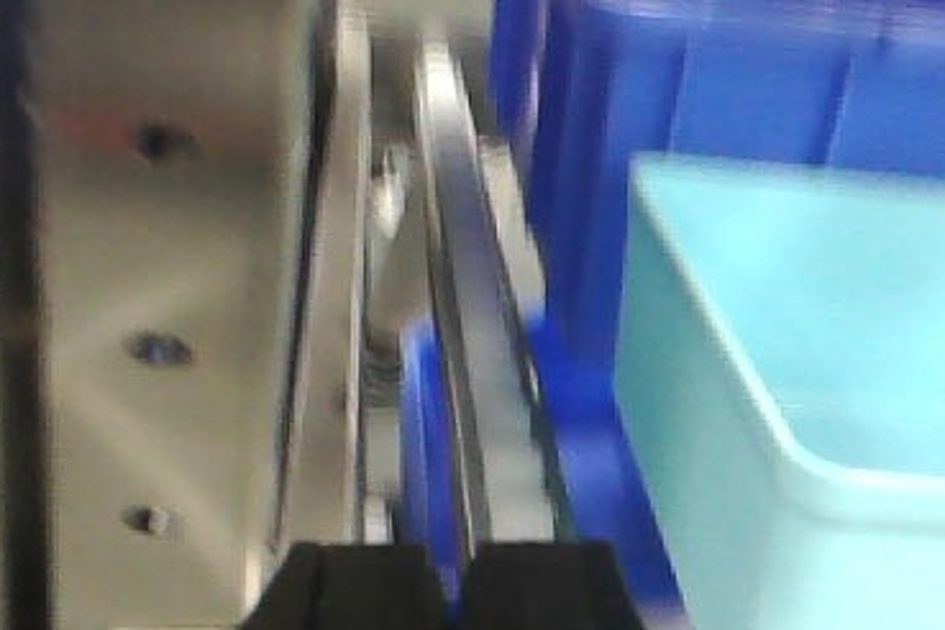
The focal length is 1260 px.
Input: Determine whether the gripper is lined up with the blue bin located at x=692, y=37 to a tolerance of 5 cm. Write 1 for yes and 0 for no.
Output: 0
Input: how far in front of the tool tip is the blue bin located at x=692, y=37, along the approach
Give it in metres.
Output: About 0.383 m.
